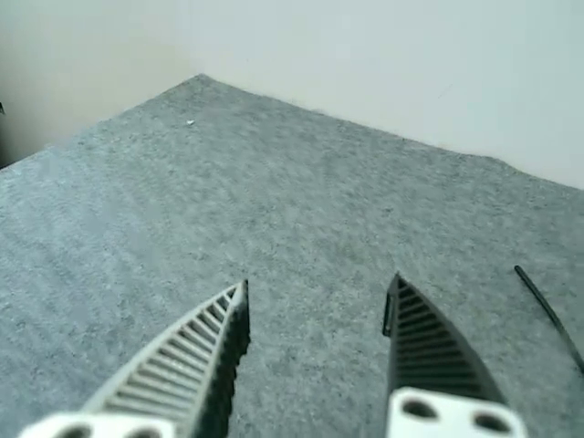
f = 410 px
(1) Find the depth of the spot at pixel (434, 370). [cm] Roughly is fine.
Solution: approx. 9cm
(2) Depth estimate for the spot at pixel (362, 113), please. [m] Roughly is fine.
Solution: approx. 0.45m
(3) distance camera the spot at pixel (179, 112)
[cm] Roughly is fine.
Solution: approx. 47cm
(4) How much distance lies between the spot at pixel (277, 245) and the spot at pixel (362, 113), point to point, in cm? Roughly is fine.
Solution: approx. 22cm
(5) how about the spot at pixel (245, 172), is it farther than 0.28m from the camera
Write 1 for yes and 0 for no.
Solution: 1
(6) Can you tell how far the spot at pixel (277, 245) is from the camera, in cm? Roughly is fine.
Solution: approx. 31cm
